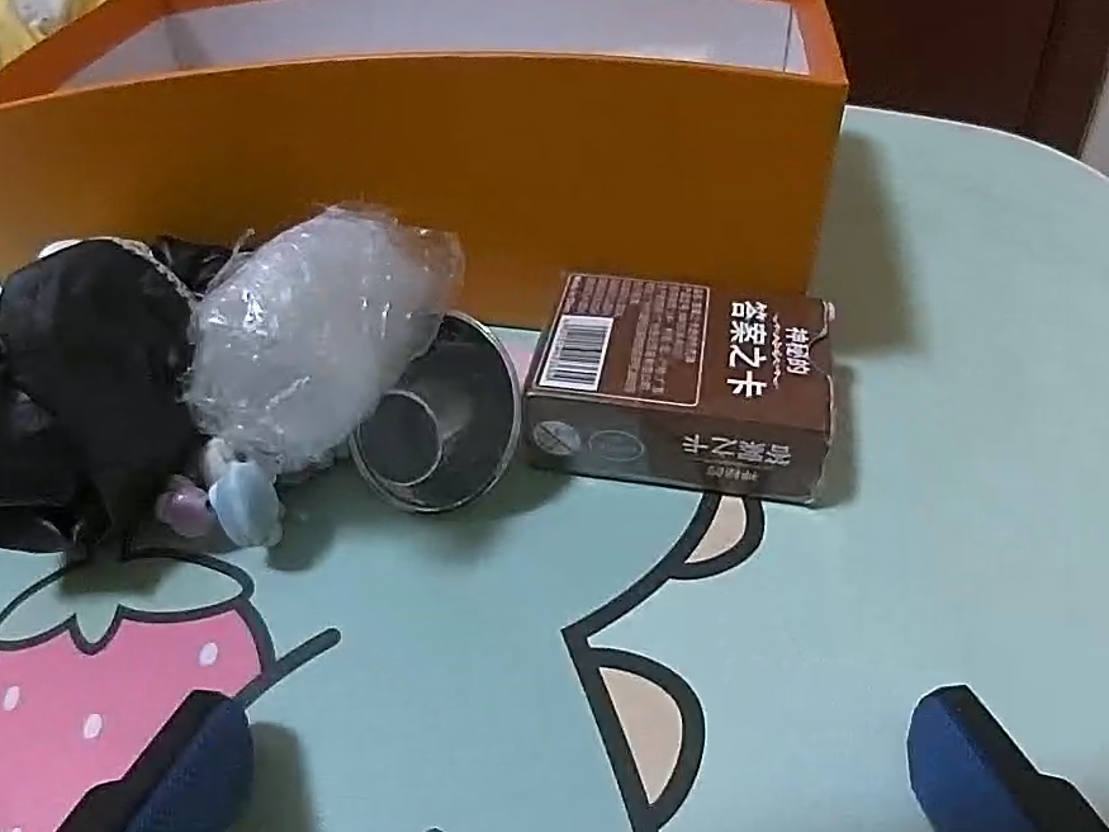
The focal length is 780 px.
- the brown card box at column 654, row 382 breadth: 5.3 centimeters
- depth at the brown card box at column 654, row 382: 13.5 centimeters
